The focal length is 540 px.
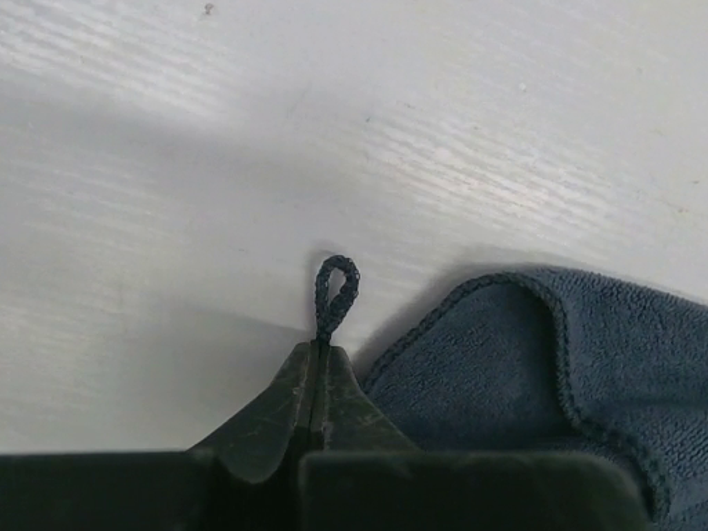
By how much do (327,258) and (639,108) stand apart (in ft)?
0.314

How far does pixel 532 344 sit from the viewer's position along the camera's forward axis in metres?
0.158

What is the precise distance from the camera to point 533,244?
0.155 metres

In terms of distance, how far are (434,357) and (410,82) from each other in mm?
74

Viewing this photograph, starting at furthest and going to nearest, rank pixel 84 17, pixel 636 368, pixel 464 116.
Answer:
pixel 636 368
pixel 464 116
pixel 84 17

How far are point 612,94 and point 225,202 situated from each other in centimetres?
10.8

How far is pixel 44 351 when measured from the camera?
0.134 metres

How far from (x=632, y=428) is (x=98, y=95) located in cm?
16.9

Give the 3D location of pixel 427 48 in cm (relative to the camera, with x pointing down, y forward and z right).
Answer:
(-5.4, 13.8, 1.8)

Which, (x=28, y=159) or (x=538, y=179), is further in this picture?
(x=538, y=179)

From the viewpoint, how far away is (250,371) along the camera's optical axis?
0.146 meters

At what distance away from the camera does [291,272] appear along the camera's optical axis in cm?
14.3

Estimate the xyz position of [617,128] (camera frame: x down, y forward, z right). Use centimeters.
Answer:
(-3.8, 15.2, 7.3)

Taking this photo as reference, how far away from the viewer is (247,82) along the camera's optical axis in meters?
0.131

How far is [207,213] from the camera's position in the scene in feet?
0.444

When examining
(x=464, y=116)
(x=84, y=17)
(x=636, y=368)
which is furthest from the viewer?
(x=636, y=368)

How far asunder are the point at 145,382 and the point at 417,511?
0.126 meters

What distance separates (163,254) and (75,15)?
0.056 metres

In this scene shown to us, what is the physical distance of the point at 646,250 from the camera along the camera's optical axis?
0.533ft

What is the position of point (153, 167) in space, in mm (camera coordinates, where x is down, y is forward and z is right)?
(-24, 131, -48)

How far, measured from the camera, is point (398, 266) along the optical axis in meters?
0.148

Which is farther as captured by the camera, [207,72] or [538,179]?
[538,179]
